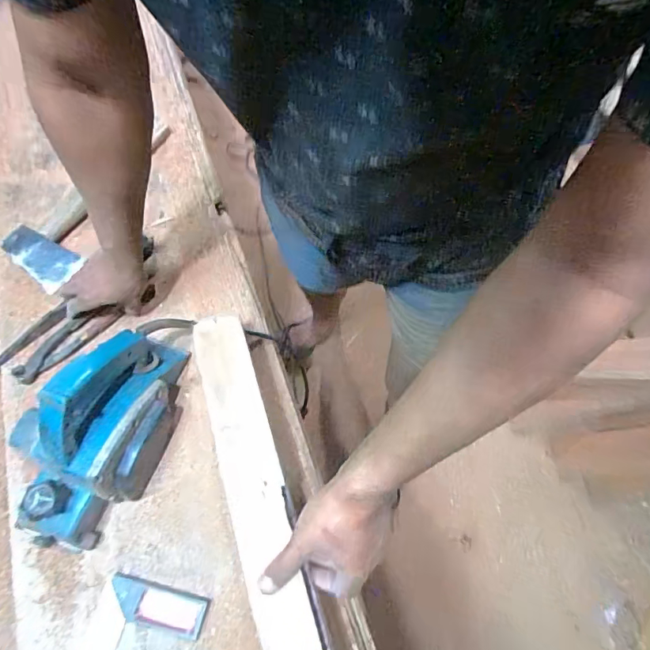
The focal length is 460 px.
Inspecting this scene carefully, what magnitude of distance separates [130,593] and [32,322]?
1.380ft

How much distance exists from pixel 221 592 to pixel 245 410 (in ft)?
0.75

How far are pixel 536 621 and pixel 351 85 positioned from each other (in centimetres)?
124.2

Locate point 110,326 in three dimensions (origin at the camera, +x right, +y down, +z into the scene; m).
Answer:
(-0.314, 0.004, 0.692)

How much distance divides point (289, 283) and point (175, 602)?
3.452 feet

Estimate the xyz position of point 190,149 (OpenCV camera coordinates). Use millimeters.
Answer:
(-238, -311, 841)

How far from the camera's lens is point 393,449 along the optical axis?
0.35 metres

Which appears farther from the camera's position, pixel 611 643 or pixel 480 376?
pixel 611 643

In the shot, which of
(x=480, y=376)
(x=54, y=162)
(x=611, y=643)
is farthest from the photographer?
(x=611, y=643)

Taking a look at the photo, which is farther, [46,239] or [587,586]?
[587,586]

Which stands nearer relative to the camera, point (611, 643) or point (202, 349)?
point (202, 349)

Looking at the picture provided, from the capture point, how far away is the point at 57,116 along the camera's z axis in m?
0.39

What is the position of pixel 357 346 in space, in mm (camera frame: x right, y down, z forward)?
(99, 67, 1341)

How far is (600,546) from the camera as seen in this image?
1.12 metres

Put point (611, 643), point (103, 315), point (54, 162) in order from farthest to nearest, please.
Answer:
1. point (611, 643)
2. point (54, 162)
3. point (103, 315)

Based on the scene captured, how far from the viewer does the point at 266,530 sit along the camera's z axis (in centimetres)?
45.3

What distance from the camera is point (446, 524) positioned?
3.829 ft

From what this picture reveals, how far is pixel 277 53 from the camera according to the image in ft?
0.91

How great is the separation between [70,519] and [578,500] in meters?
1.18

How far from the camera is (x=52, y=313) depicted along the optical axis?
704mm

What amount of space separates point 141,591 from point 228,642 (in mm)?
118

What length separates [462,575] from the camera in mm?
1111

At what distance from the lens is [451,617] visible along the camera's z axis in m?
1.06
